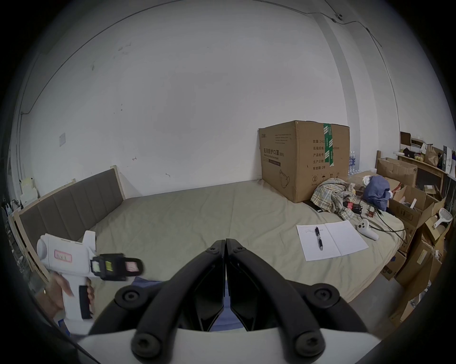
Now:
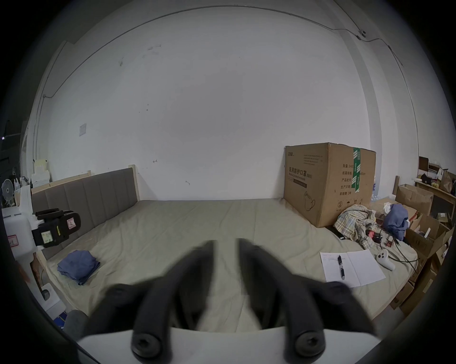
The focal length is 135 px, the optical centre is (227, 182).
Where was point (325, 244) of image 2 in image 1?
[301, 217]
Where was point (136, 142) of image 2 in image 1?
[115, 143]
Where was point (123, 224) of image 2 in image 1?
[112, 223]
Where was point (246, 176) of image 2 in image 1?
[223, 161]
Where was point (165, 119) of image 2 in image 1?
[139, 116]
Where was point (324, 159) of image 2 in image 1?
[293, 136]
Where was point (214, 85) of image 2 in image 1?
[184, 77]
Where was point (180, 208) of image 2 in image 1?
[163, 200]
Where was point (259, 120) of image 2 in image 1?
[230, 106]
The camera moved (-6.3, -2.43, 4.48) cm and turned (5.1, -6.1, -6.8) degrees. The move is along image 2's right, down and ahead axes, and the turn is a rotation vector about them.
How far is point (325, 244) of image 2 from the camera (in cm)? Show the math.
Same point in image 1: (301, 217)
Lens distortion: too large to triangulate
Depth: about 50.0 cm
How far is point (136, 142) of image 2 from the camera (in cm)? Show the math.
Same point in image 1: (115, 143)
Lens distortion: too large to triangulate
Depth: about 115.6 cm
